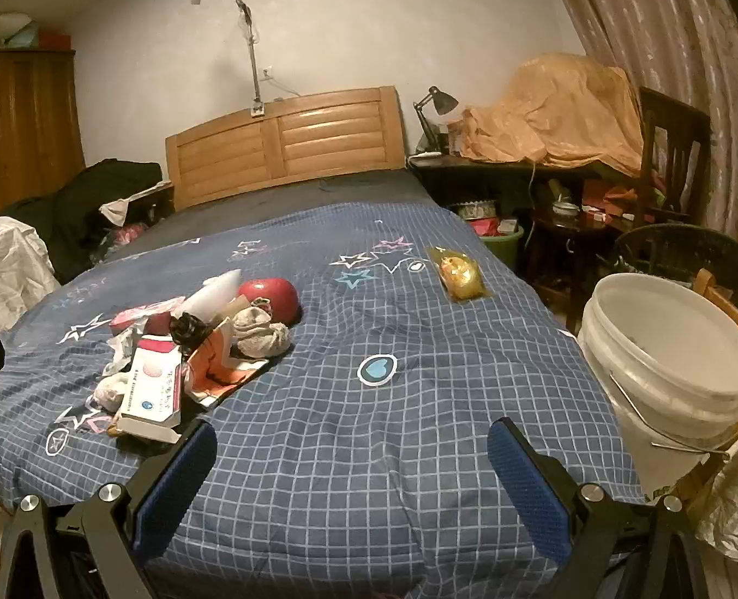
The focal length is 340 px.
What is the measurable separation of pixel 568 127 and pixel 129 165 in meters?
2.61

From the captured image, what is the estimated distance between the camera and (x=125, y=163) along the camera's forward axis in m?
1.73

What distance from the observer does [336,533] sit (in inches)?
6.75

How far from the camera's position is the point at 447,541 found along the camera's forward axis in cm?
16.1

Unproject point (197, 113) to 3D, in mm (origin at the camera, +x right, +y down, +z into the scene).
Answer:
(-1088, -1244, 1736)

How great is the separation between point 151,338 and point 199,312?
0.09 metres

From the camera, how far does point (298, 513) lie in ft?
0.60

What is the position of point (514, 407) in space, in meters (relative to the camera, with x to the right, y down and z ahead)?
(0.116, 0.083, 0.236)

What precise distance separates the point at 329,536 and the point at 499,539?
10.7cm

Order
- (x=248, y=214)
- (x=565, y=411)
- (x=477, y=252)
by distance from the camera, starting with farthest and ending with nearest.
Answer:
(x=248, y=214), (x=477, y=252), (x=565, y=411)

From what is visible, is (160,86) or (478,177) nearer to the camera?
(478,177)

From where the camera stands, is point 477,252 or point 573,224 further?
point 573,224

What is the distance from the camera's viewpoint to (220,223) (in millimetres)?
1268

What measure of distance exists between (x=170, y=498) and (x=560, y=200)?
5.195 feet

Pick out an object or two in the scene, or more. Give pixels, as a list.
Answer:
- white plastic bucket (680,357)

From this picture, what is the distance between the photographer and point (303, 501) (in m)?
0.19

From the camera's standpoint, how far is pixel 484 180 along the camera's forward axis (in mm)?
1367

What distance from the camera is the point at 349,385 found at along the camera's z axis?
28.8 cm
